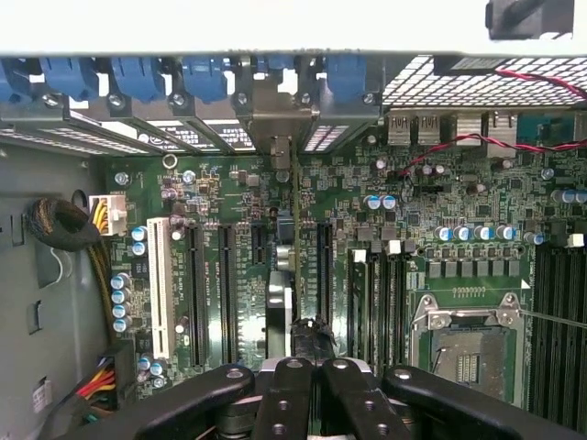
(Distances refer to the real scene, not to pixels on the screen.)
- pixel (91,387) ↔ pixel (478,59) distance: 226mm
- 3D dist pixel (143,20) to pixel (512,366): 280mm
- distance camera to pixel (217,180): 226mm
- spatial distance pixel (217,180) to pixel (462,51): 171mm
